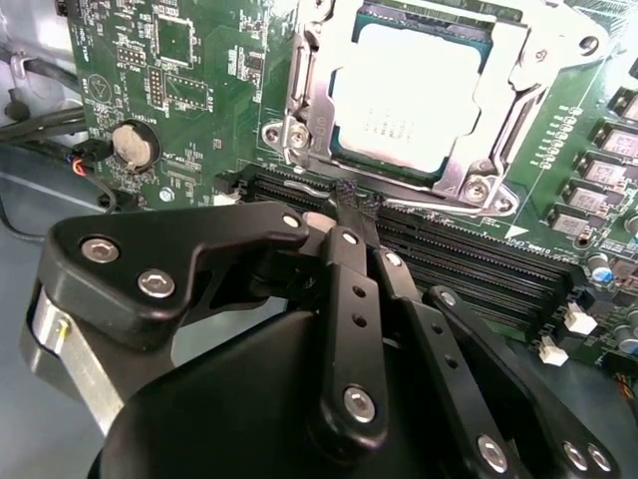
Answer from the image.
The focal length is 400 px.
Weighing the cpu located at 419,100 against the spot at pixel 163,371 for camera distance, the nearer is the spot at pixel 163,371.
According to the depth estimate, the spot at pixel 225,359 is 3 inches from the camera.
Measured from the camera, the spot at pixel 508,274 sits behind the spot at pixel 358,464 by 4 inches.
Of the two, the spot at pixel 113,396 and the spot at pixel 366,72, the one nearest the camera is the spot at pixel 113,396.
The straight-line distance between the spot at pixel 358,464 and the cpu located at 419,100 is 4 inches.
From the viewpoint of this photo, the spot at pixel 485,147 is 5 inches away.
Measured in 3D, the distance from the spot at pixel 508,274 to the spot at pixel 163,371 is 6 inches.
